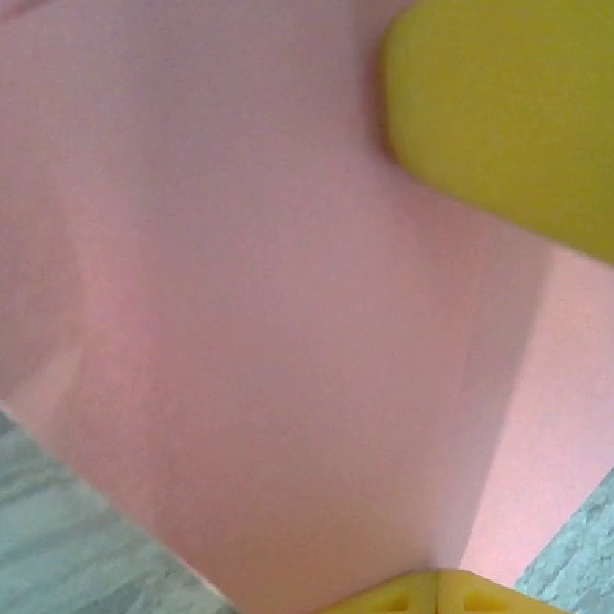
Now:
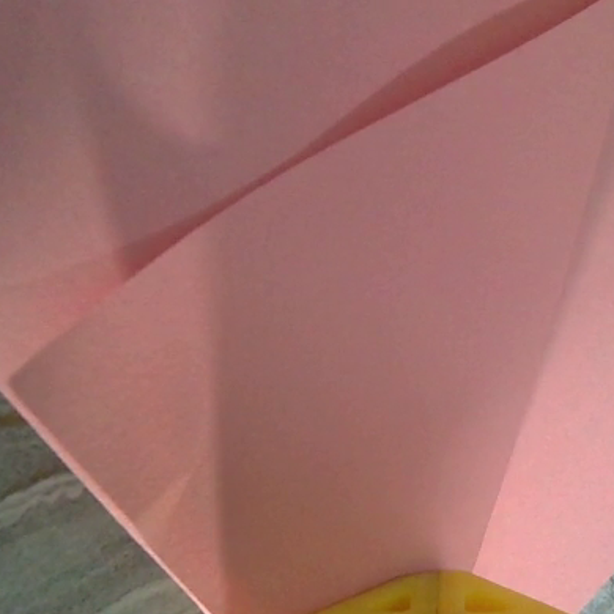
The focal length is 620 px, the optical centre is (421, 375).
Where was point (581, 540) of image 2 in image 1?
[571, 395]
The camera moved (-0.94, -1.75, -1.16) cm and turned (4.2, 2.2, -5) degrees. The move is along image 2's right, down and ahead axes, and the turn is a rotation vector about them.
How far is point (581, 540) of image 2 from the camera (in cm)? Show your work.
Same point in image 1: (571, 395)
Lens distortion: small
Without the rotation = (571, 395) rotated by (-4.2, -2.2, 5) degrees = (543, 452)
Shift in y = 452 - 540 = -88 px
Pixels from centre = 452 - 375 = 77 px
Depth = (focal length * move down - pixels from centre * move ahead) / shift = (620 * (-1.75) - 77 * (-1.16)) / (-88) = (-1085 - (-89.32)) / (-88) = -995.68 / (-88) = 11.3 cm
